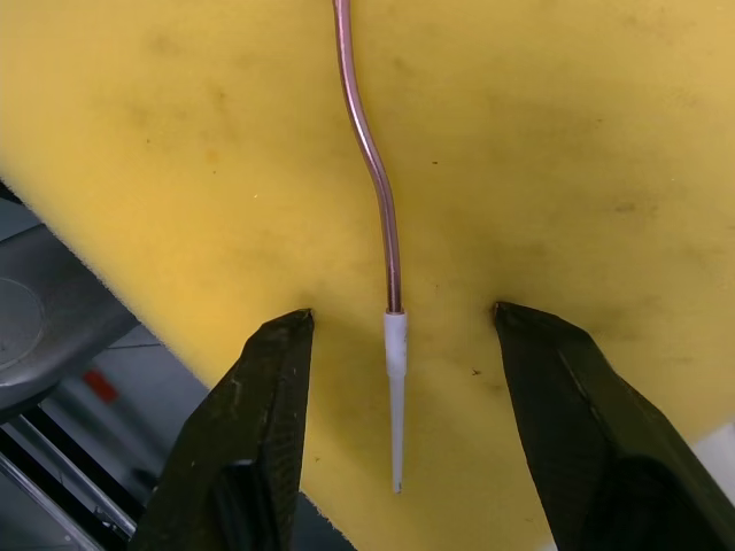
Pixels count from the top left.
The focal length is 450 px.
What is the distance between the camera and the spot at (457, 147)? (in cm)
~9.0cm.
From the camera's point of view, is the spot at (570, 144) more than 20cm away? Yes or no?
No.
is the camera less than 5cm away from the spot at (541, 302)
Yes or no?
No.
